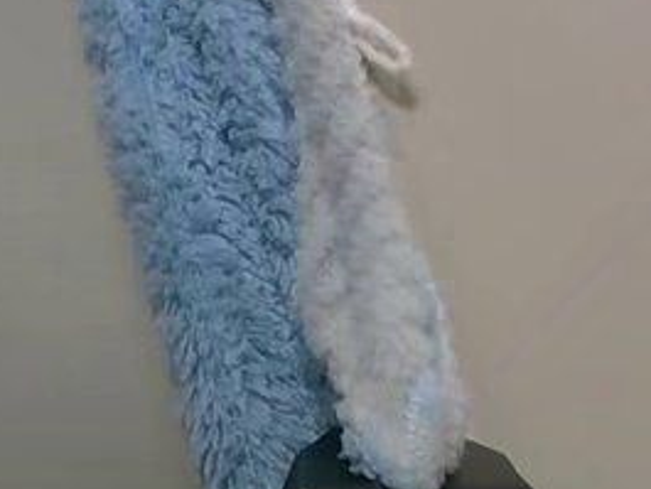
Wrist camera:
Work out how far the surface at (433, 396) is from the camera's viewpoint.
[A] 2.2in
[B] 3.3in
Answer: [B]
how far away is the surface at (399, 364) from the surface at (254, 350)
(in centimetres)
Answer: 2.1cm
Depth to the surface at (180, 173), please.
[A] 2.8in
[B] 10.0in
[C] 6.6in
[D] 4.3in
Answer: [D]
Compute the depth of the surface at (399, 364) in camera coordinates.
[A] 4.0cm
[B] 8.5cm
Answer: [B]
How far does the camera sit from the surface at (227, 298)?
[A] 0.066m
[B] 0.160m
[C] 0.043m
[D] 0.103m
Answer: [D]
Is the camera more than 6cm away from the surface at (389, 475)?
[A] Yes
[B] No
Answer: [A]
